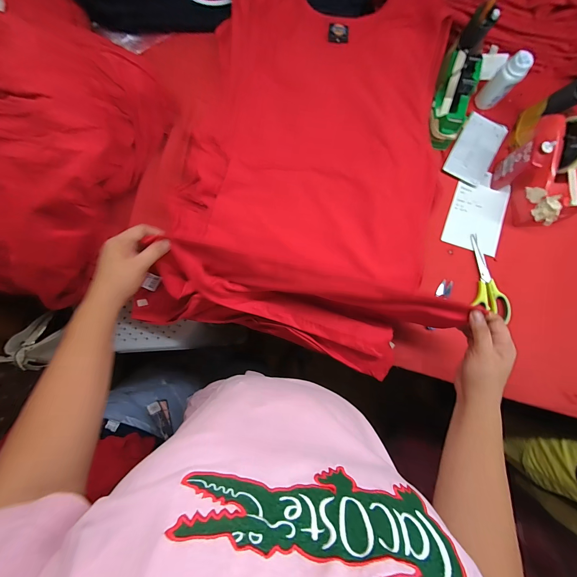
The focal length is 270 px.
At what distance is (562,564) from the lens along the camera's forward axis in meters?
0.74

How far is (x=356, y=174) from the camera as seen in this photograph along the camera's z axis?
1.735 feet

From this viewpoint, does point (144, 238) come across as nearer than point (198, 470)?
No

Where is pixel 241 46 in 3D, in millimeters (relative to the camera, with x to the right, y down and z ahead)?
(-93, -477, 539)

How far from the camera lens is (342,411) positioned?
0.39 meters

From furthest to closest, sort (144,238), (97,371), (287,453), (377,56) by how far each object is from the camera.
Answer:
(377,56) → (144,238) → (97,371) → (287,453)

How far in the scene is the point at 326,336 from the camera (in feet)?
1.65

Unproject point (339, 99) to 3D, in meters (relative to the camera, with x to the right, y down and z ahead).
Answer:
(0.103, -0.385, 0.555)

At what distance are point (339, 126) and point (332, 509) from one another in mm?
608

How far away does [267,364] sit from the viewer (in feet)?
4.13

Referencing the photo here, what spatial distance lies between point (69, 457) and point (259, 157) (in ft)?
1.80

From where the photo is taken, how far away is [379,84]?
539 millimetres

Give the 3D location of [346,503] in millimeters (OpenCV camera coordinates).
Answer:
(46, 170, 216)

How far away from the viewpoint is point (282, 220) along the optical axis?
20.86 inches

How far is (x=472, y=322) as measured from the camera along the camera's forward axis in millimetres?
413

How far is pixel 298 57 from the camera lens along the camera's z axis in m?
0.55

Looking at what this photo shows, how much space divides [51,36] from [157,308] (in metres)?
0.51

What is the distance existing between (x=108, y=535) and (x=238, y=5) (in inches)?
30.66

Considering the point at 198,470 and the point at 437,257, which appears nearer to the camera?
the point at 198,470

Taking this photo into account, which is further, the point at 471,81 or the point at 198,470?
the point at 471,81

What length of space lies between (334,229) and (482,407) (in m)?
0.36

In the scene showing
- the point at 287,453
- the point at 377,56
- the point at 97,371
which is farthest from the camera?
the point at 377,56

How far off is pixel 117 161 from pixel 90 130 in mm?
60
